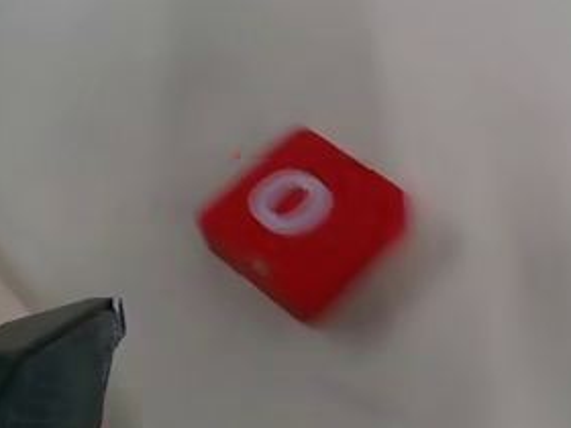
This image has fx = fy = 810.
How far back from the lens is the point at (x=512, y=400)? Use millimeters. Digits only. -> 144
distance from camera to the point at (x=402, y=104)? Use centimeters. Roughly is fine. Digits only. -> 19
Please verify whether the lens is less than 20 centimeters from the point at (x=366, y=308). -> yes
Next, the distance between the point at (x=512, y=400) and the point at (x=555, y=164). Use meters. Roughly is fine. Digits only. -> 0.06
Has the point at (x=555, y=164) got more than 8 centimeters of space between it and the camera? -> yes
